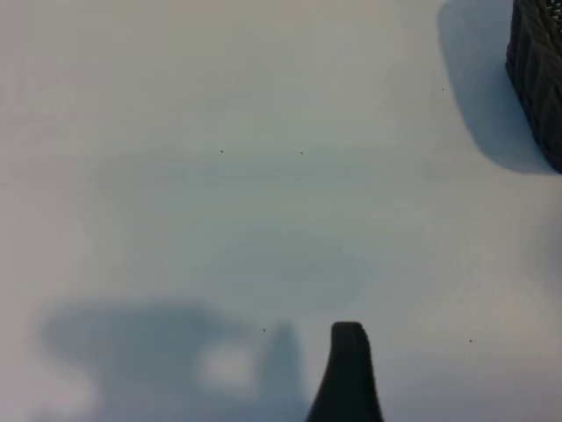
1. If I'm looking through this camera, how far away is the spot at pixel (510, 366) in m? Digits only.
0.264
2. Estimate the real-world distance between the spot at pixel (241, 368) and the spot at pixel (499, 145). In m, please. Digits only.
0.244
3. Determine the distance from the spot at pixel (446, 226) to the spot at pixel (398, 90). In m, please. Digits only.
0.123
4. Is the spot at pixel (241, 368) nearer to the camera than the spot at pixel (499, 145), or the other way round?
spot at pixel (241, 368)
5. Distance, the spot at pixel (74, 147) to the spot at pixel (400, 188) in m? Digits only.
0.236
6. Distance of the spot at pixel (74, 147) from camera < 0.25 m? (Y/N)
N
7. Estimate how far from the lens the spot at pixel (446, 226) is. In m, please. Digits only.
0.307
